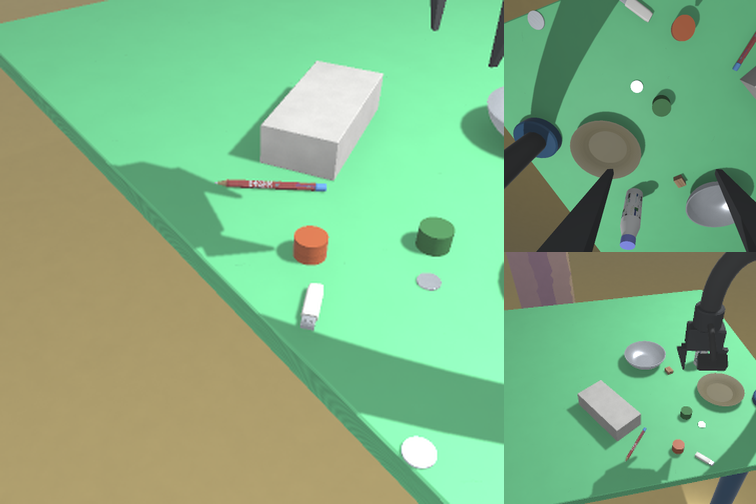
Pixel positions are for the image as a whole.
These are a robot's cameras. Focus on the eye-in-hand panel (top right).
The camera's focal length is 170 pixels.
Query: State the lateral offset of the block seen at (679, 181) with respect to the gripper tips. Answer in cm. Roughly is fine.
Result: Right: 6cm.
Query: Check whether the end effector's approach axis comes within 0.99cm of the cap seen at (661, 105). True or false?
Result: False.
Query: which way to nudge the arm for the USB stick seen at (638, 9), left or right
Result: Left.
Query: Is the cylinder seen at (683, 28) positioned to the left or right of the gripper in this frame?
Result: Right.
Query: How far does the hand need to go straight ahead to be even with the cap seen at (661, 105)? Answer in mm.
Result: Roughly 185mm.
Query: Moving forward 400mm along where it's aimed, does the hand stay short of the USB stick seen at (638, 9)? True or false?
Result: False.
